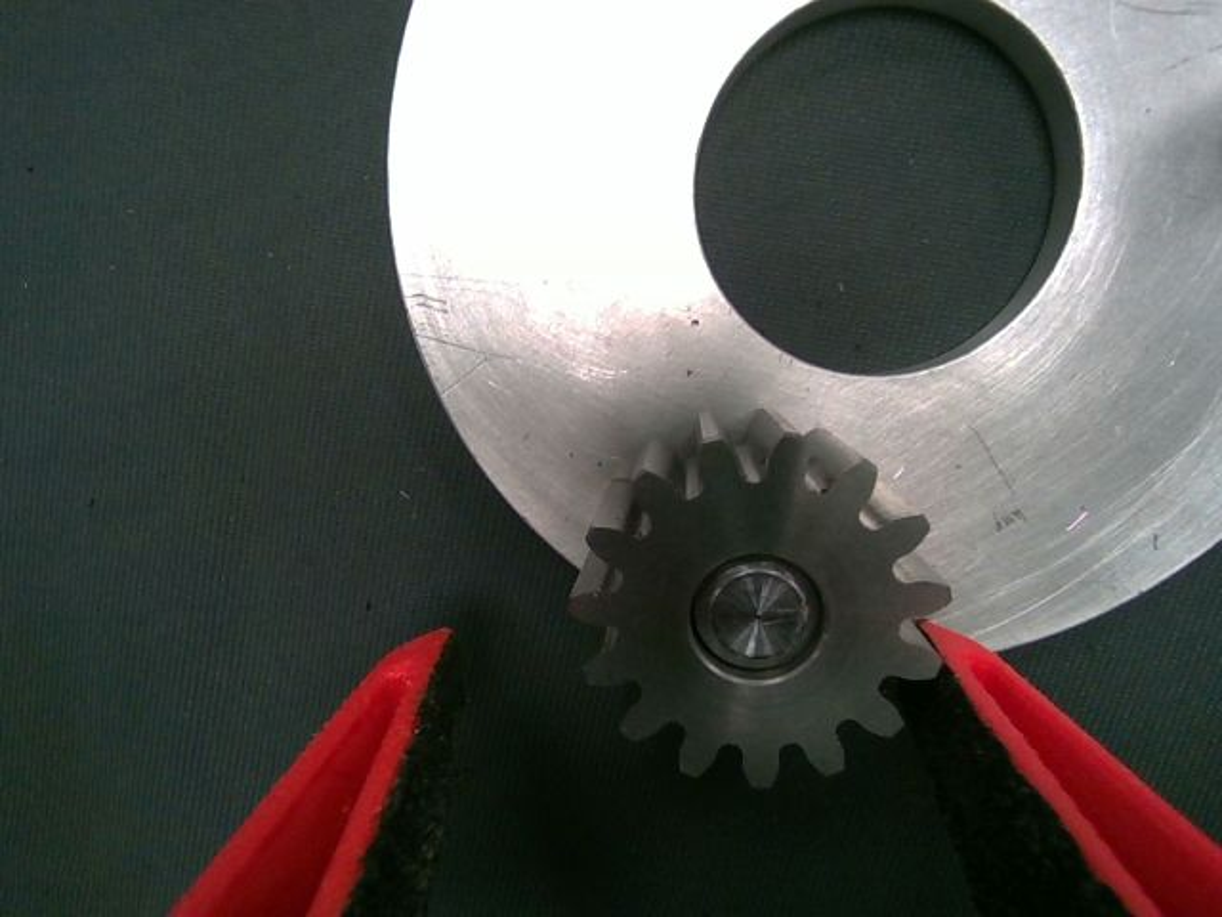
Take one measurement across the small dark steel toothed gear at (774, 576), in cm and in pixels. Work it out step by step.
Actual span ≈ 3.9 cm
Edges: (680, 722), (854, 453)
Span in the image = √((854 - 680)² + (722 - 453)²) = 320 px
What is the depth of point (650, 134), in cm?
10.2
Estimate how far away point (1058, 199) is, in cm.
10.1
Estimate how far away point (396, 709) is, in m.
0.102
